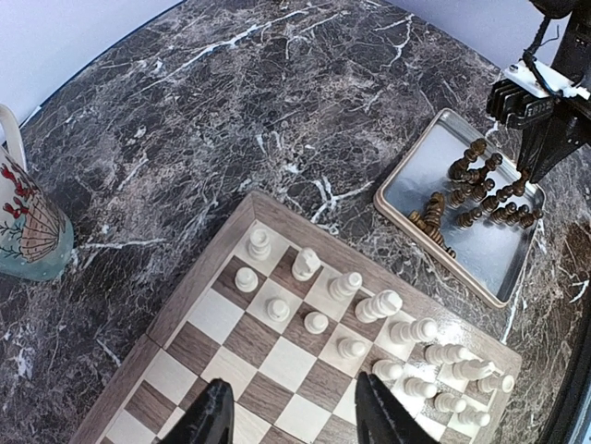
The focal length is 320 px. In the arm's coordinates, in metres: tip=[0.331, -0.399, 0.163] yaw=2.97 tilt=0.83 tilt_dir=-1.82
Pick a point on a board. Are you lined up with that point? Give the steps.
Board: at (288, 375)
Spot straight below the gripper: (279, 371)
Gap right in the image ≈ 0.007 m
Gap up in the image ≈ -0.003 m
Image right, in the arm's axes = (cos(yaw), sin(yaw)) = (cos(2.97), sin(2.97)) = (-0.985, 0.171)
Image up, in the arm's axes = (-sin(yaw), cos(yaw)) = (-0.171, -0.985)
Move = gap right × image right + gap up × image up = 0.007 × (-0.985, 0.171) + (-0.003) × (-0.171, -0.985) = (-0.006, 0.004) m
New position = tip + move = (0.331, -0.399) + (-0.006, 0.004) = (0.325, -0.395) m
Distance to move = √((-0.006)² + 0.004²) = 0.007 m
Lined up (within 0.02 m)? 0.007 < 0.02, so yes
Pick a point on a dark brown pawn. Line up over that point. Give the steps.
Dark brown pawn: at (500, 215)
Spot straight below the gripper: (279, 371)
Gap right in the image ≈ 0.234 m
Gap up in the image ≈ 0.131 m
Image right, in the arm's axes = (cos(yaw), sin(yaw)) = (cos(2.97), sin(2.97)) = (-0.985, 0.171)
Image up, in the arm's axes = (-sin(yaw), cos(yaw)) = (-0.171, -0.985)
Move = gap right × image right + gap up × image up = 0.234 × (-0.985, 0.171) + 0.131 × (-0.171, -0.985) = (-0.253, -0.089) m
New position = tip + move = (0.331, -0.399) + (-0.253, -0.089) = (0.078, -0.488) m
Distance to move = √((-0.253)² + (-0.089)²) = 0.268 m
Lined up before the move (within 0.02 m)? 0.268 ≥ 0.02, so no
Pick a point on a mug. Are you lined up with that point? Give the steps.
Mug: at (35, 230)
Spot straight below the gripper: (279, 371)
Gap right in the image ≈ -0.188 m
Gap up in the image ≈ 0.084 m
Image right, in the arm's axes = (cos(yaw), sin(yaw)) = (cos(2.97), sin(2.97)) = (-0.985, 0.171)
Image up, in the arm's axes = (-sin(yaw), cos(yaw)) = (-0.171, -0.985)
Move = gap right × image right + gap up × image up = -0.188 × (-0.985, 0.171) + 0.084 × (-0.171, -0.985) = (0.171, -0.115) m
New position = tip + move = (0.331, -0.399) + (0.171, -0.115) = (0.502, -0.514) m
Distance to move = √(0.171² + (-0.115)²) = 0.206 m
Lined up (within 0.02 m)? 0.206 ≥ 0.02, so no
